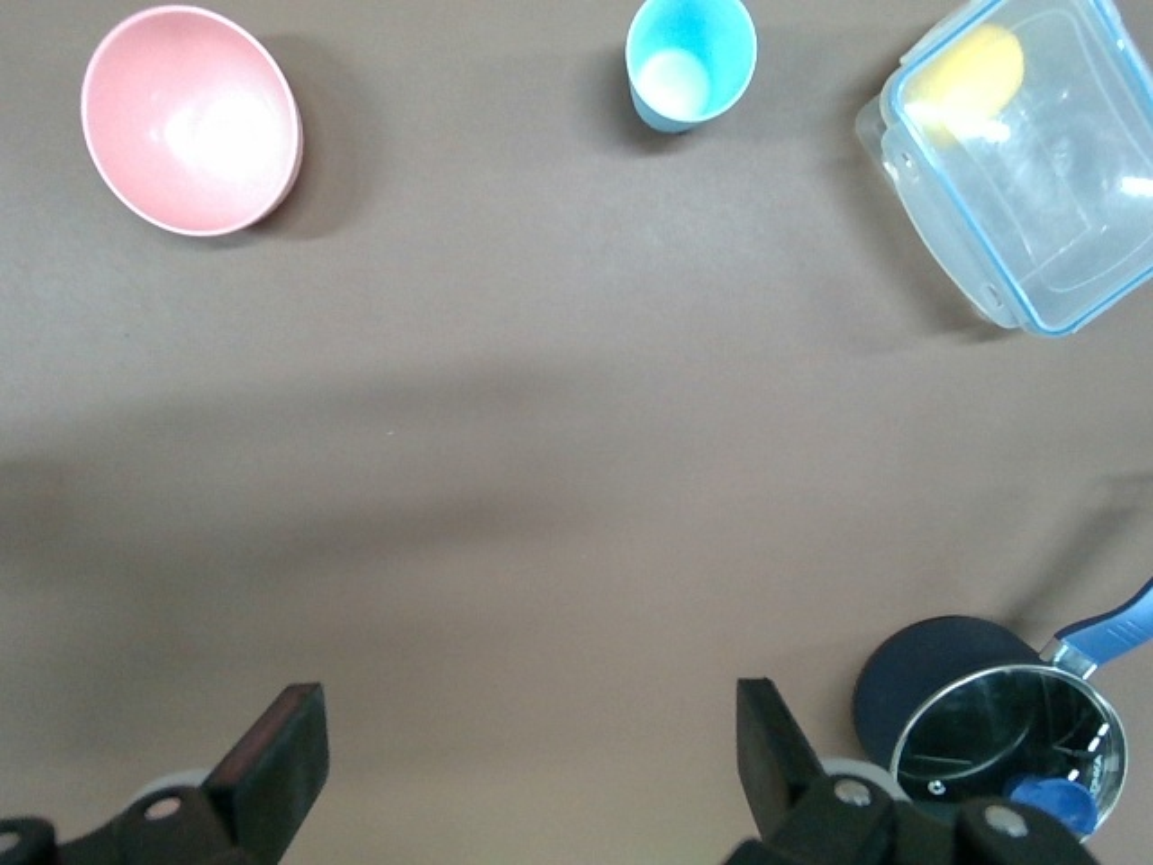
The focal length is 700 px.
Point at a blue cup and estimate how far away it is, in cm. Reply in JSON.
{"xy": [690, 49], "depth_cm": 47.5}
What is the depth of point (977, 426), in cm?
53.4
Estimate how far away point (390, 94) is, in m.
0.484
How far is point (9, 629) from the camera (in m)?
0.564
